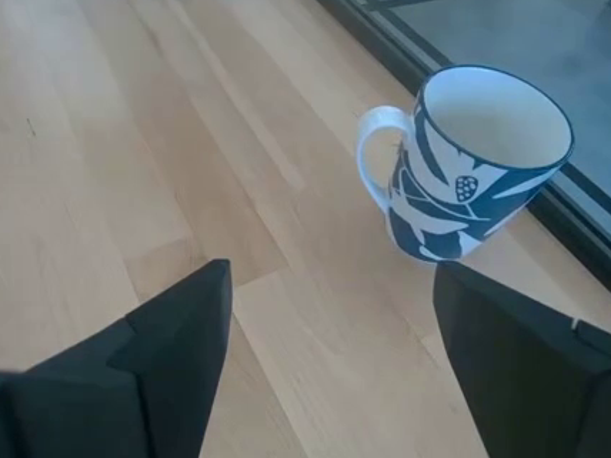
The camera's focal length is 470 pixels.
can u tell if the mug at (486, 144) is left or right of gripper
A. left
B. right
B
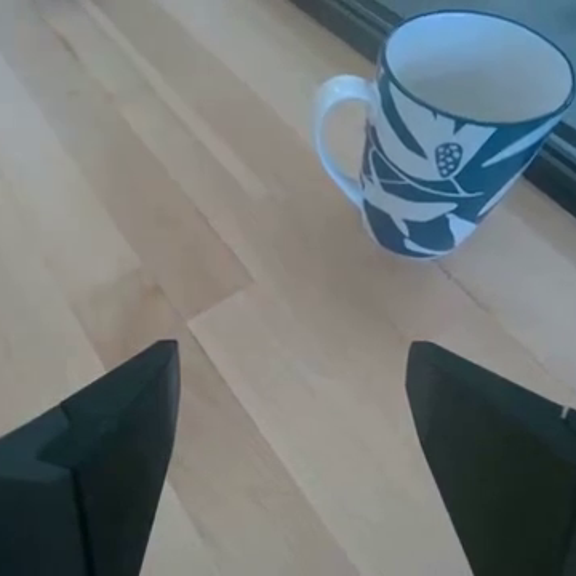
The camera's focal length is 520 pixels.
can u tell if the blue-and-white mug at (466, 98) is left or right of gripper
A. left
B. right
B
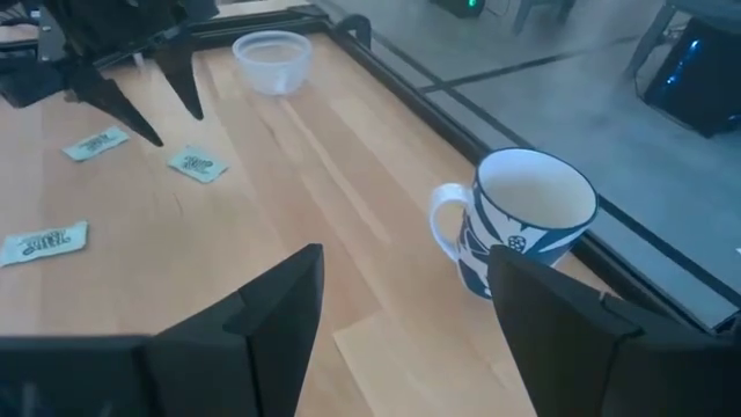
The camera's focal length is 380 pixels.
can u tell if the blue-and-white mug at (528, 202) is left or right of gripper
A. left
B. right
B
